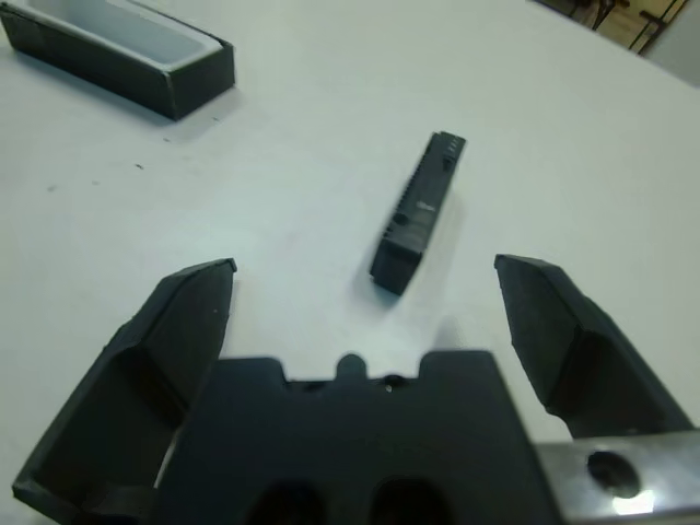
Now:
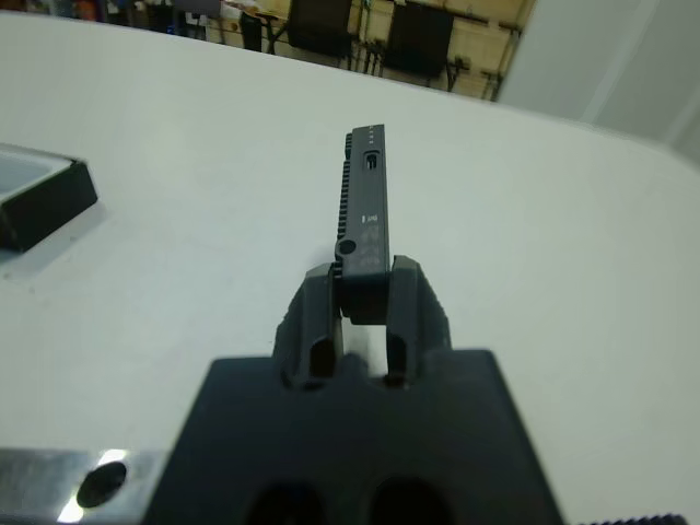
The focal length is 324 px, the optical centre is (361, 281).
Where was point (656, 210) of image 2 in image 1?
out of view
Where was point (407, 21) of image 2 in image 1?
out of view
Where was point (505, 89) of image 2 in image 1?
[664, 38]
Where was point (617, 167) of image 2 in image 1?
out of view
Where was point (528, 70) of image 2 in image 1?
out of view
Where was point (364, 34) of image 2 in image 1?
out of view
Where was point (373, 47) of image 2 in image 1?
out of view
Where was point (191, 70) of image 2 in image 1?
out of view
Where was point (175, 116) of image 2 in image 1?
[304, 7]
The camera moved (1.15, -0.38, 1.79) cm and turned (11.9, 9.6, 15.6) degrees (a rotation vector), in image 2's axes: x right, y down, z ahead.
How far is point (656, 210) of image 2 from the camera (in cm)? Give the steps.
Match in image 1: out of view, so can't triangulate
Depth ≈ 33.4 cm
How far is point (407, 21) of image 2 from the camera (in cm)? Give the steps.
Match in image 1: out of view, so can't triangulate
Depth ≈ 211.4 cm
